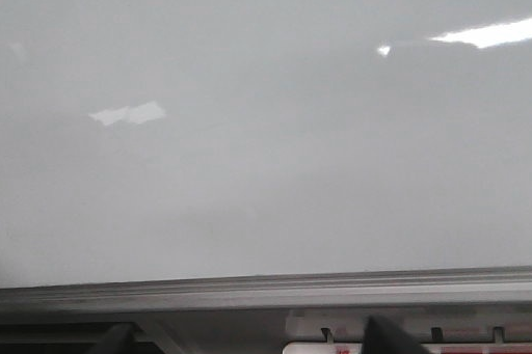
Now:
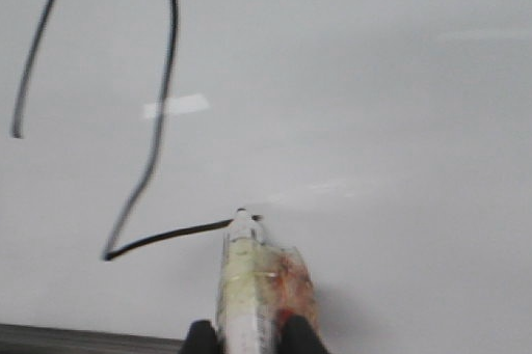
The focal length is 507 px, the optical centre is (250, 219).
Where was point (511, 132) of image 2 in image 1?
[375, 100]
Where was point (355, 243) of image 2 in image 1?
[280, 188]
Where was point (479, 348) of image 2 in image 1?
[369, 255]
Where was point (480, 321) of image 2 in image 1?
[368, 235]
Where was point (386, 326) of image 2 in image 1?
[306, 248]
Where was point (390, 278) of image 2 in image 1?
[306, 212]
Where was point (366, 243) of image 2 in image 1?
[287, 188]
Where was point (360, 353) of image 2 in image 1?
[289, 271]
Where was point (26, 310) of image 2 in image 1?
[21, 275]
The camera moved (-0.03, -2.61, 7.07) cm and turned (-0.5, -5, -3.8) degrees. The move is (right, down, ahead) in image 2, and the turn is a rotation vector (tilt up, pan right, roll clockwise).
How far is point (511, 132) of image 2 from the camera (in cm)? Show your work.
Match in image 1: (375, 100)
Lens distortion: small
With the camera's turn undone = (375, 100) rotated by (0.5, 5, 3.8) degrees = (431, 102)
Parallax in x = 431 − 511 = -80 px
Pixels from centre = 431 − 250 = 181 px
Depth = (focal length × move right − pixels from centre × move ahead) ÷ parallax = (507 × (-0.03) − 181 × 7.07) ÷ (-80) = (-15.21 − 1279.67) ÷ (-80) = -1294.88 ÷ (-80) = 16.2 cm
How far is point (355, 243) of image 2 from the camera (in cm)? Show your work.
Match in image 1: (280, 188)
Lens distortion: small
With the camera's turn undone = (280, 188) rotated by (0.5, 5, 3.8) degrees = (327, 187)
Parallax in y = 187 − 243 = -56 px
Pixels from centre = 187 − 219 = -32 px
Depth = (focal length × move down − pixels from centre × move ahead) ÷ parallax = (507 × (-2.61) − (-32) × 7.07) ÷ (-56) = (-1323.27 − (-226.24)) ÷ (-56) = -1097.03 ÷ (-56) = 19.6 cm
